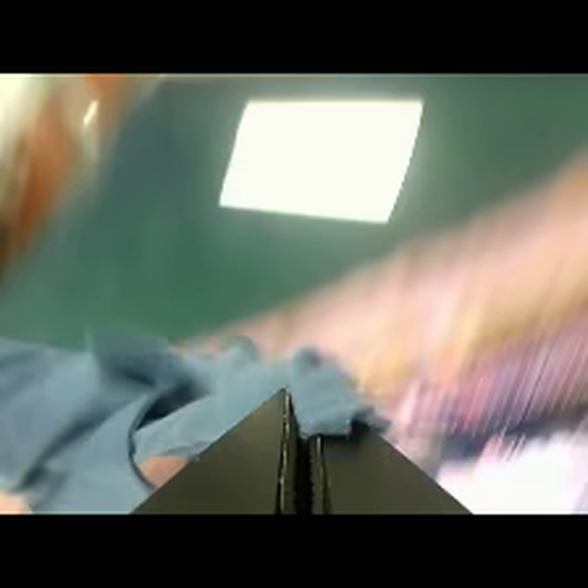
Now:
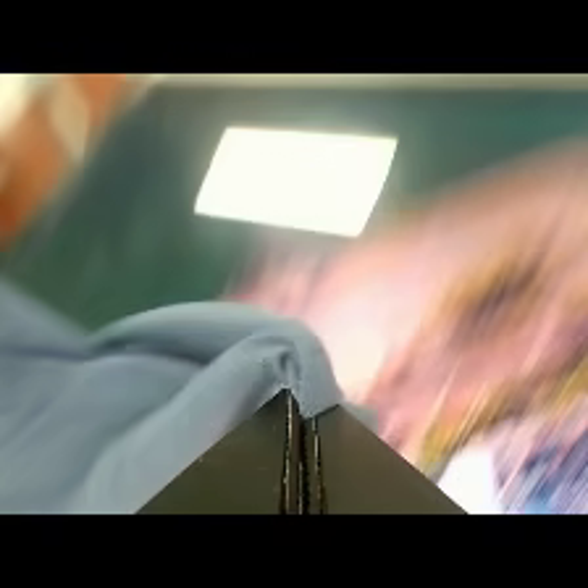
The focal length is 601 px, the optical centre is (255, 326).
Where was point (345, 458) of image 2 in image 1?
on the gripper
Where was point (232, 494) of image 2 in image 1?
on the gripper
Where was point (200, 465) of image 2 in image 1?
on the gripper
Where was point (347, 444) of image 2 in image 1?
on the gripper
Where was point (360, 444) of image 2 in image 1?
on the gripper
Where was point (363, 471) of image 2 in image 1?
on the gripper
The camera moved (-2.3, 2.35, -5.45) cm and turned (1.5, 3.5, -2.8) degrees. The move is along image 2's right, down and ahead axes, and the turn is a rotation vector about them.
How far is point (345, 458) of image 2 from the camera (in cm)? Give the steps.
Match in image 1: it moves with the camera, so can't triangulate
Estimated depth ≈ 12.6 cm
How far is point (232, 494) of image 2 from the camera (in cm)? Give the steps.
Match in image 1: it moves with the camera, so can't triangulate
Estimated depth ≈ 10.7 cm
